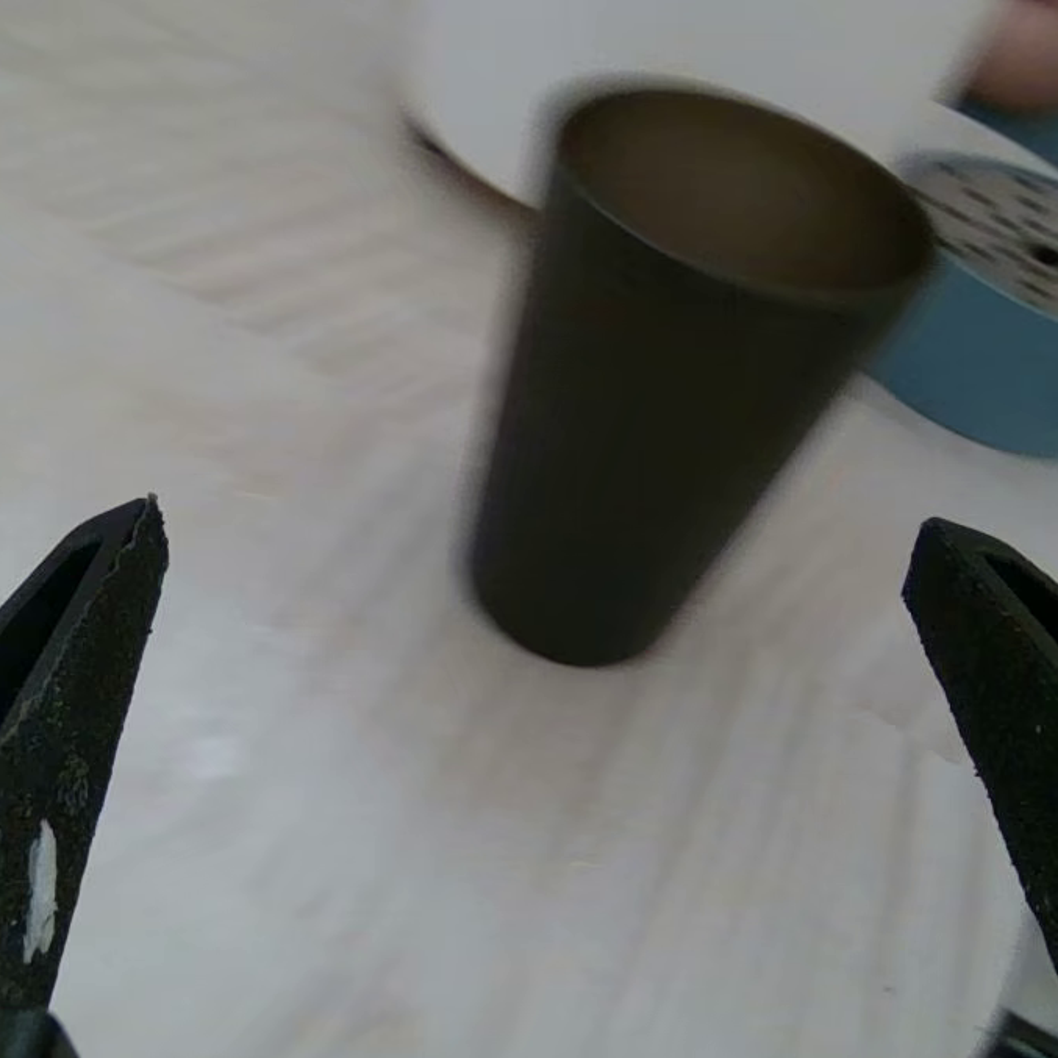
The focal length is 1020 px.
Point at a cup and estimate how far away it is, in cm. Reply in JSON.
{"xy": [680, 377], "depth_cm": 19.0}
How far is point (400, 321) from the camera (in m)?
0.352
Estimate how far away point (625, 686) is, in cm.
25.9
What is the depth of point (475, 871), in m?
0.217
